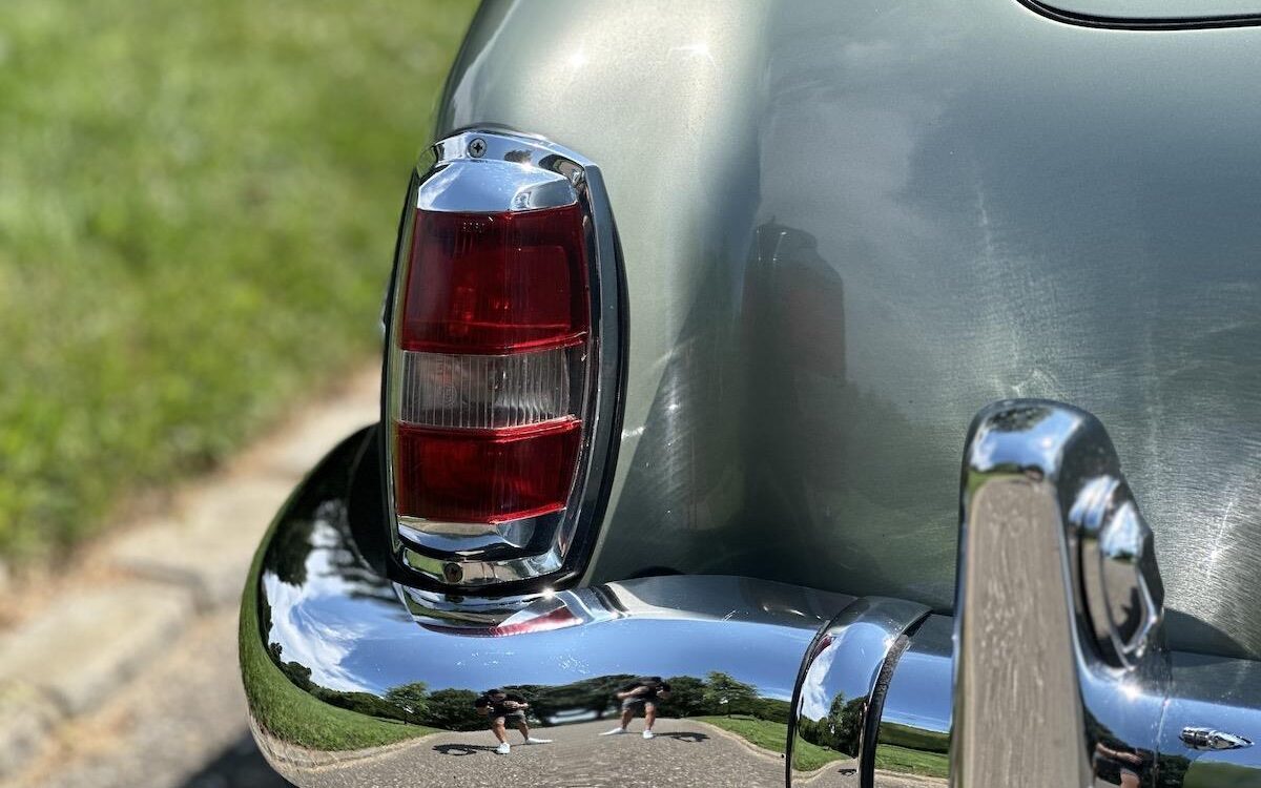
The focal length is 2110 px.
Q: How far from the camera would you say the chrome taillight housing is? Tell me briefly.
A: I'd say 112.9 cm.
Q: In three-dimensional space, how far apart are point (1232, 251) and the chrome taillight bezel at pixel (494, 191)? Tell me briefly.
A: Best guess: 37.7 cm.
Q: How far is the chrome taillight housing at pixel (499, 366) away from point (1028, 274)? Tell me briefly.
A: Roughly 28.1 cm in a straight line.
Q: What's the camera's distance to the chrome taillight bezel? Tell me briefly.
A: Close to 111.1 cm.
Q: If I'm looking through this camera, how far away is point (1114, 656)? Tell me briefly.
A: About 99.1 cm.
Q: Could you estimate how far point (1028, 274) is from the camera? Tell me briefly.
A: Point (1028, 274) sits about 107.5 cm away.
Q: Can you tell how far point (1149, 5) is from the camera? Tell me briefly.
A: Depth: 106.4 cm.
